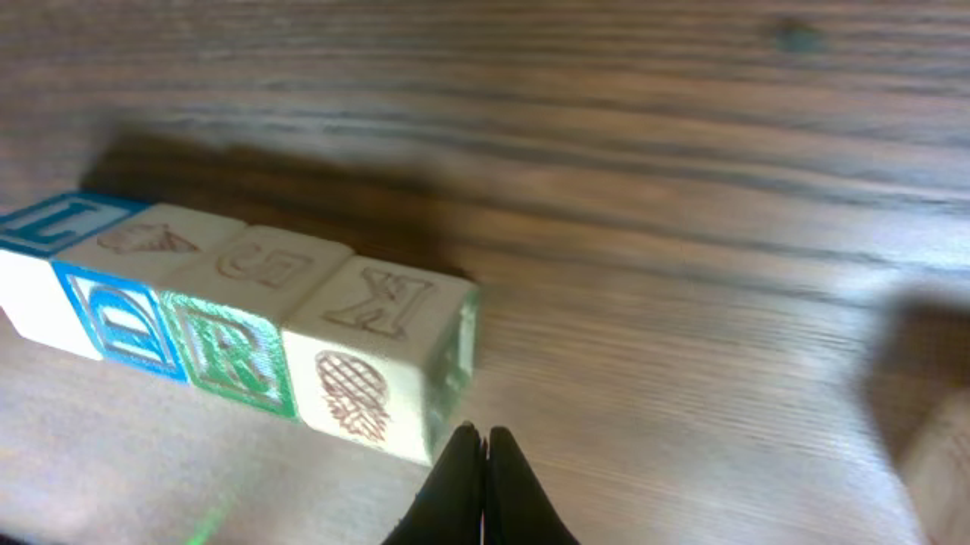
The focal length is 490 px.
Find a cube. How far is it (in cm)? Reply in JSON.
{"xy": [379, 335], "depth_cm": 9.3}
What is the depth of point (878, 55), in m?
0.070
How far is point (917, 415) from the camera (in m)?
0.096
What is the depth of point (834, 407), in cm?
10.1
